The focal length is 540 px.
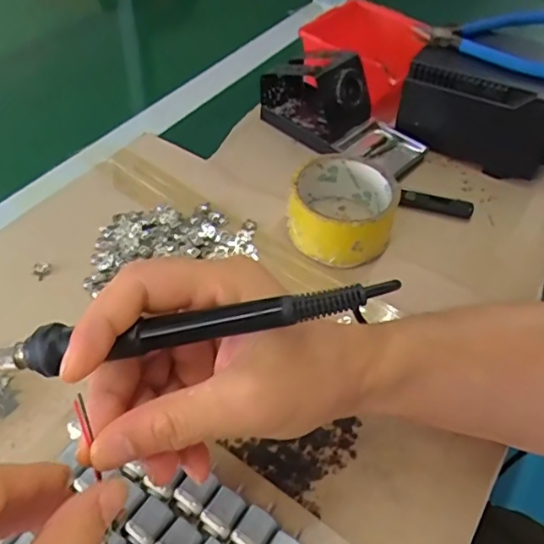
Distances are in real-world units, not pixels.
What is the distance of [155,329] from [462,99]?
0.39 metres

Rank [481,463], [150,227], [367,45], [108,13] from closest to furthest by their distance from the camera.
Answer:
[481,463] → [150,227] → [367,45] → [108,13]

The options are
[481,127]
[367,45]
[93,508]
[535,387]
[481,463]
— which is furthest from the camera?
[367,45]

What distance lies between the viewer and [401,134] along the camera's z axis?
0.53 meters

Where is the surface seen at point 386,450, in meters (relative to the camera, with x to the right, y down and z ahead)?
(0.071, 0.111, 0.331)

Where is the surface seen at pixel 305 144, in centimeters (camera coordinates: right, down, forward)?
(3.3, -12.7, 53.5)

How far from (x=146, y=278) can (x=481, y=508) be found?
0.784 feet

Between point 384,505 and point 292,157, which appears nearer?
point 384,505

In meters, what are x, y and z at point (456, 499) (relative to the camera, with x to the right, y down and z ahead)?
(0.109, 0.134, 0.316)

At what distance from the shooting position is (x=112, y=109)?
118.5cm

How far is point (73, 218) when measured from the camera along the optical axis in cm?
45.0

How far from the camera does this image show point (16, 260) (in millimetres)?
418

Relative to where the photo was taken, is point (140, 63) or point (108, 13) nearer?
point (108, 13)

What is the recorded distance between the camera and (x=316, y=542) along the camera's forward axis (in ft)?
0.98

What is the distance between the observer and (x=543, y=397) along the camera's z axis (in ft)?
0.97

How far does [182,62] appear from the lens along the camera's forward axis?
1584mm

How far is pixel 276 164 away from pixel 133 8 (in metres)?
0.73

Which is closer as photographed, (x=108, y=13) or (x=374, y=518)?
(x=374, y=518)

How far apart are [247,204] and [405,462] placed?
25.4 cm

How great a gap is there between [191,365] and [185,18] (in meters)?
1.44

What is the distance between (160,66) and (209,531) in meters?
1.49

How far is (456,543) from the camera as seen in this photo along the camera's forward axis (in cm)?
30.1

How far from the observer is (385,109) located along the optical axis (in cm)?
63.0
